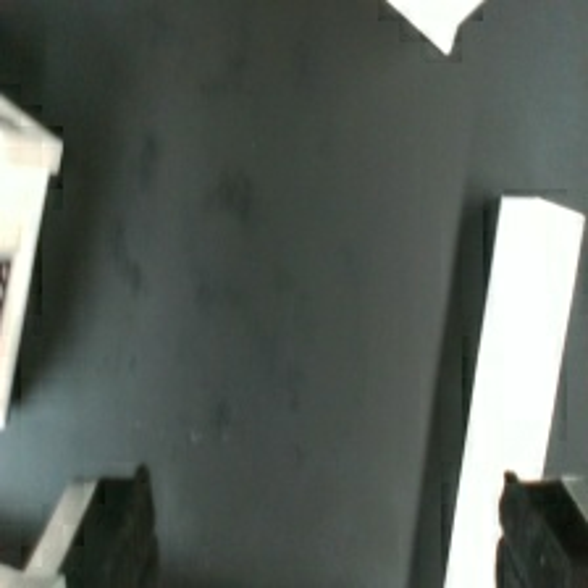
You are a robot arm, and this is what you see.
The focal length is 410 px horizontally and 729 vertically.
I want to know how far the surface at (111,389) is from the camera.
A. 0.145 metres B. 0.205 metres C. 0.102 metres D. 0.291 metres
B
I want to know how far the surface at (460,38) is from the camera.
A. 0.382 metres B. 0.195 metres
B
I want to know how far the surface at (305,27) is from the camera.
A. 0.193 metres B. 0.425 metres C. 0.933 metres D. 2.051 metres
A
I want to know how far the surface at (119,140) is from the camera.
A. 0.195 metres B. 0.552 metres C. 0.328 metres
A
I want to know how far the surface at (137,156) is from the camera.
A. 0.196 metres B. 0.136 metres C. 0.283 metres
A
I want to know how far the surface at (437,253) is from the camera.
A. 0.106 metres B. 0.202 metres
B
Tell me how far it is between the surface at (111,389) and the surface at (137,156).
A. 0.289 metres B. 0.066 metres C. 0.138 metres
B
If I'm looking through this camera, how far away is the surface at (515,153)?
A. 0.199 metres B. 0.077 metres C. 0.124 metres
A
